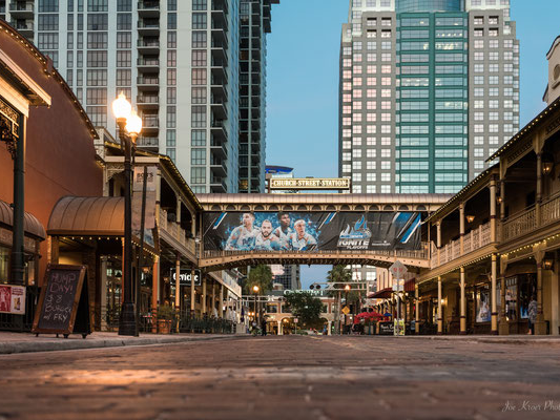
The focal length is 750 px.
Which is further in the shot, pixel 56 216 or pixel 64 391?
pixel 56 216

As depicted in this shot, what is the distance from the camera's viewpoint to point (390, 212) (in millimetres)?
43366

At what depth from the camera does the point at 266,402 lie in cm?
334

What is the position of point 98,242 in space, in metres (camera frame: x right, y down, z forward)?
(-7.30, 1.29, 29.98)

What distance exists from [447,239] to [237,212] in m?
12.8

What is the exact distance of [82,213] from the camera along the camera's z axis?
26029mm

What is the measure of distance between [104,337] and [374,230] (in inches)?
1126

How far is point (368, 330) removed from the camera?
169ft

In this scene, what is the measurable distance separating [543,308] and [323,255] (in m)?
18.0

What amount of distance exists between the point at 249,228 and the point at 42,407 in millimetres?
40367

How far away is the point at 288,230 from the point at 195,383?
3914 centimetres

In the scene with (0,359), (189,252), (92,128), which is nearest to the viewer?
(0,359)

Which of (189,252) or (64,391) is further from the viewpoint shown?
(189,252)

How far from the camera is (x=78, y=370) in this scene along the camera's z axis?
600cm

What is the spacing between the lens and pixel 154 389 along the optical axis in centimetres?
411

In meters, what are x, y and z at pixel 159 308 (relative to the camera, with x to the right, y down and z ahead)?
(-5.07, 4.13, 31.35)

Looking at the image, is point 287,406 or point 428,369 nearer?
point 287,406

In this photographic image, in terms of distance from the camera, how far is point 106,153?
33018 millimetres

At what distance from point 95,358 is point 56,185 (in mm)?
20016

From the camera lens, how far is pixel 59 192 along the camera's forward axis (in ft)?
90.2

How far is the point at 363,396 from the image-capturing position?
11.7ft

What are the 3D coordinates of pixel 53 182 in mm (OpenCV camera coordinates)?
(-8147, -999, 26818)

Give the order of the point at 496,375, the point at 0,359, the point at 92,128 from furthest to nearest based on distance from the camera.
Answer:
the point at 92,128, the point at 0,359, the point at 496,375
